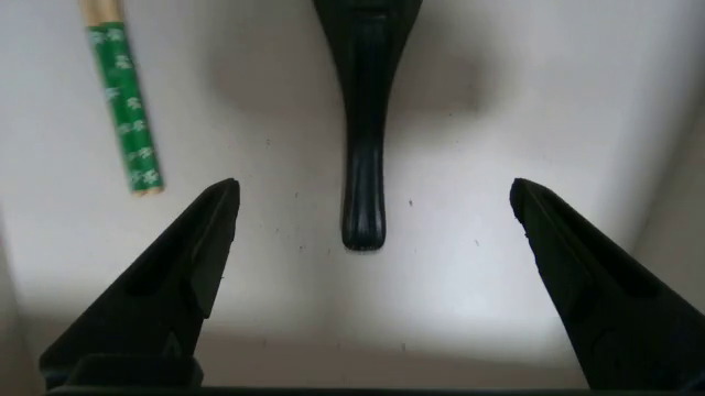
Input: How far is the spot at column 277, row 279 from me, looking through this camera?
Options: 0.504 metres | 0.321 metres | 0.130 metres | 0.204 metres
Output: 0.204 metres
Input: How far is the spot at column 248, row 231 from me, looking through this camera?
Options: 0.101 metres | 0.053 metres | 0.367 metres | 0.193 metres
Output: 0.193 metres
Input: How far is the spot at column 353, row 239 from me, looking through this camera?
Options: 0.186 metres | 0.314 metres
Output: 0.186 metres
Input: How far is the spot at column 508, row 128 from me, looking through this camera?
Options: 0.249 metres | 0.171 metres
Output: 0.171 metres
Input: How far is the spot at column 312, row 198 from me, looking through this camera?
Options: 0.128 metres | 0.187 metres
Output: 0.187 metres
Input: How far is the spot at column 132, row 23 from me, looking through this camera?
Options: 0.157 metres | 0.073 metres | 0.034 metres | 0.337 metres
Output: 0.157 metres
